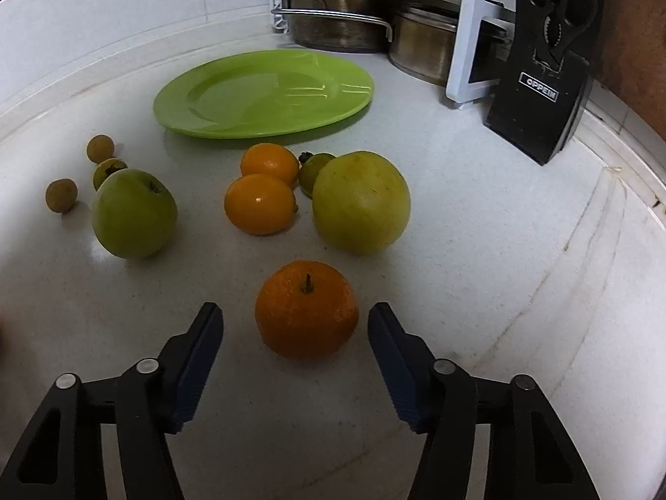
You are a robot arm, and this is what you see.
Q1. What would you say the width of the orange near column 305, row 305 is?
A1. Around 0.039 m.

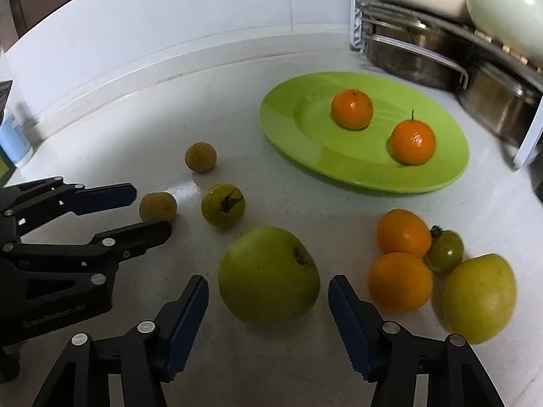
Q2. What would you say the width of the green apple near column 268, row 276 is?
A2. Around 0.046 m.

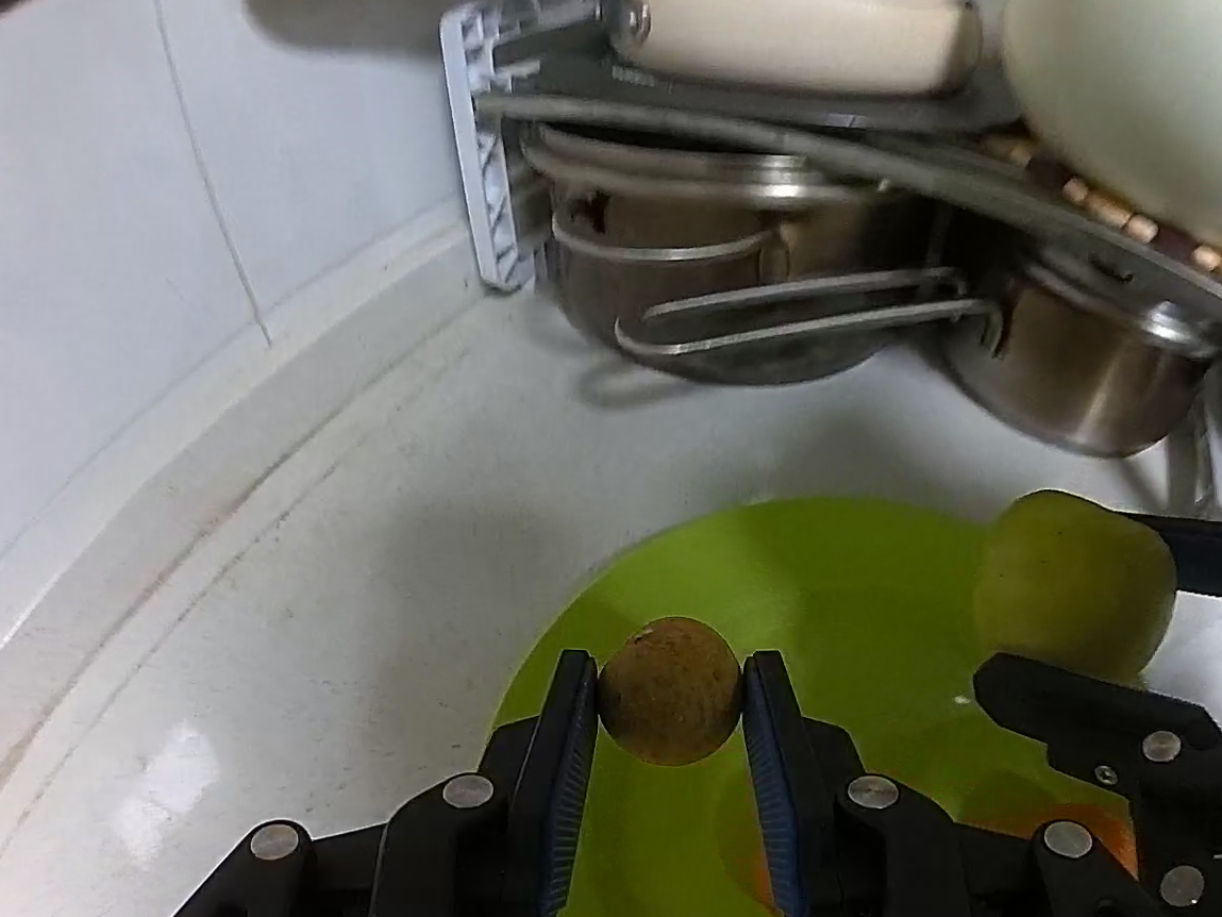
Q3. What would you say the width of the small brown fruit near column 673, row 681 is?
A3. Around 0.027 m.

